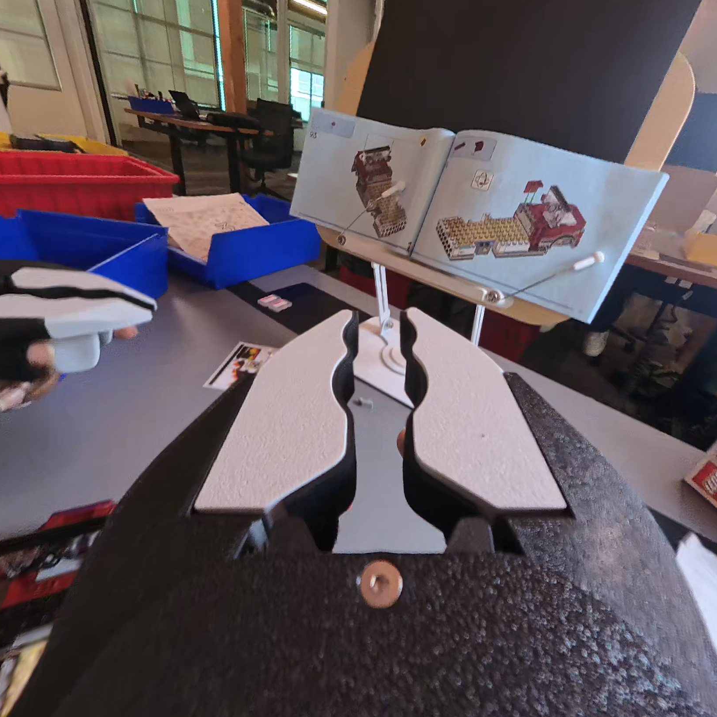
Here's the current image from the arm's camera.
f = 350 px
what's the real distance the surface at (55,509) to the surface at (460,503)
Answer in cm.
~34.3 centimetres
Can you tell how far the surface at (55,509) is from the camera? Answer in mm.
Looks like 290 millimetres.
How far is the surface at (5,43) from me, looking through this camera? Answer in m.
Looks like 4.974 metres.
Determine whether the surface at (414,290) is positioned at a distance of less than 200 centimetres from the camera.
No.
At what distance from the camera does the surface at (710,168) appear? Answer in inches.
Approximately 40.6 inches.
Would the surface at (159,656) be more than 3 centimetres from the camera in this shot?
Yes.
